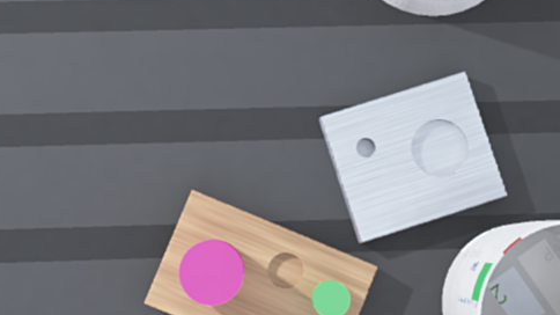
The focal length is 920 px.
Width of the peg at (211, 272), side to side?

3.0 cm

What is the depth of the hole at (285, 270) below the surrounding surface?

0.4 cm

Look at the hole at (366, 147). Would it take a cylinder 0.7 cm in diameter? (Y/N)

Y

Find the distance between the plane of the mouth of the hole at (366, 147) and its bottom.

1.0 cm

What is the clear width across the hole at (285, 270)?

1.8 cm

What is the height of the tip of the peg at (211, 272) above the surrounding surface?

2.9 cm

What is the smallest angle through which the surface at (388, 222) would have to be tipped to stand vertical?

90°

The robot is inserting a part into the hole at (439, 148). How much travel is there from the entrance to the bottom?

0.4 cm

